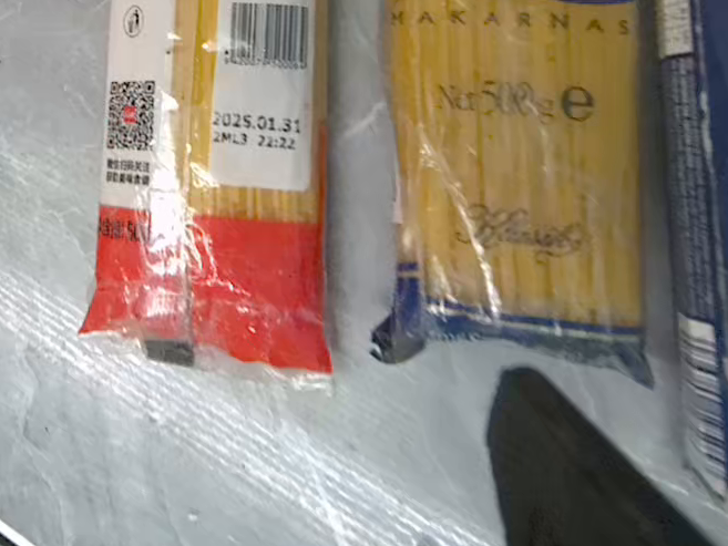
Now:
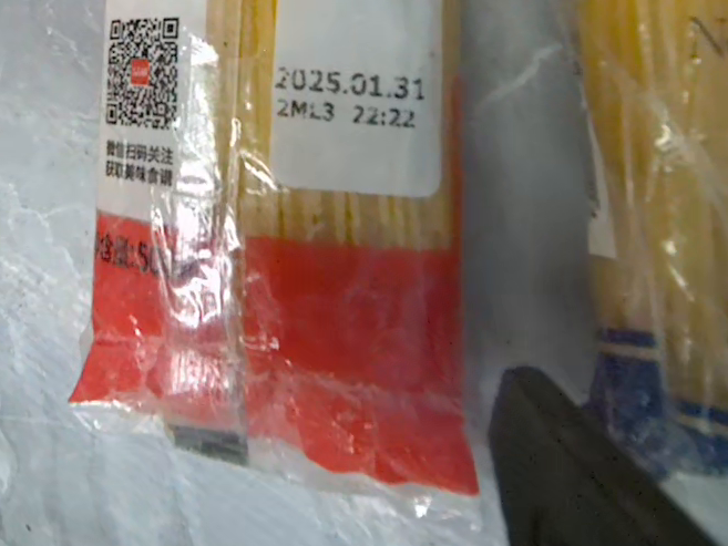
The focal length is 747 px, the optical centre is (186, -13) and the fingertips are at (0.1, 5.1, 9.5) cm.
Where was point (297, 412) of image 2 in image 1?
[224, 326]
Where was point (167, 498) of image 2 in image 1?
[142, 398]
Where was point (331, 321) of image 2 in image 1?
[244, 267]
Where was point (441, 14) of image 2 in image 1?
[312, 81]
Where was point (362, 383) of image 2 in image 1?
[263, 305]
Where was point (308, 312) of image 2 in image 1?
[230, 262]
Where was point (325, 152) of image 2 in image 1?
[242, 163]
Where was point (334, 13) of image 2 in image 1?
[248, 80]
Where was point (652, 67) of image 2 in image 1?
[420, 113]
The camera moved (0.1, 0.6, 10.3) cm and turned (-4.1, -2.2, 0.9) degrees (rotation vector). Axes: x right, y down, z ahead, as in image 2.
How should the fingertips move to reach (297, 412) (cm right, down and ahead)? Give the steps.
Same point in image 1: (224, 326)
Lens distortion: small
With the camera's turn undone = (224, 326) rotated by (4.1, 2.2, -0.9) degrees = (256, 263)
Parallax in y = 263 - 412 = -149 px
Pixels from centre = 263 - (-13) = 276 px
Depth = (focal length · move down - pixels from centre · move ahead) / parallax = (747 · 0.6 - 276 · 10.3) / (-149) = (448.2 - 2842.8) / (-149) = -2394.6 / (-149) = 16.1 cm
Right of the camera ≈ 2.4 cm
Down from the camera ≈ 8.6 cm
From the fingertips = (right, down, depth) - fingertips = (2.4, 8.6, 16.1) - (0.1, 5.1, 9.5) = (2.3, 3.5, 6.6) cm
If I closed now, would that point be between the fingertips? no
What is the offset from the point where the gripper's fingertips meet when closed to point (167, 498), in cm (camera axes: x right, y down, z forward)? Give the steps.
Same point in image 1: (142, 398)
Lens distortion: small
With the camera's turn undone = (142, 398) rotated by (4.1, 2.2, -0.9) degrees = (178, 331)
Parallax in y = 331 - 498 = -167 px
Pixels from centre = 331 - (-13) = 344 px
Depth = (focal length · move down - pixels from centre · move ahead) / parallax = (747 · 0.6 - 344 · 10.3) / (-167) = (448.2 - 3543.2) / (-167) = -3095 / (-167) = 18.5 cm
Right of the camera ≈ -0.5 cm
Down from the camera ≈ 11.8 cm
From the fingertips = (right, down, depth) - fingertips = (-0.5, 11.8, 18.5) - (0.1, 5.1, 9.5) = (-0.6, 6.7, 9.0) cm
If I closed now, would that point be between the fingertips? no
